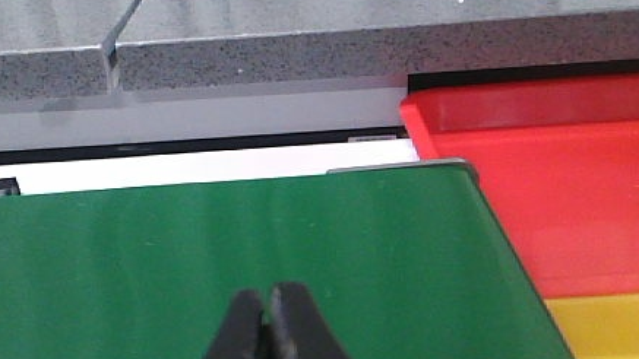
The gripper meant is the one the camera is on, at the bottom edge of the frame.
Question: If you want to line up with the red tray located at (606, 171), is it a left or a right move?
Answer: Right.

Question: Tool tip moves 84cm along its heading. Still short of the red tray located at (606, 171) afterwards?
Answer: No.

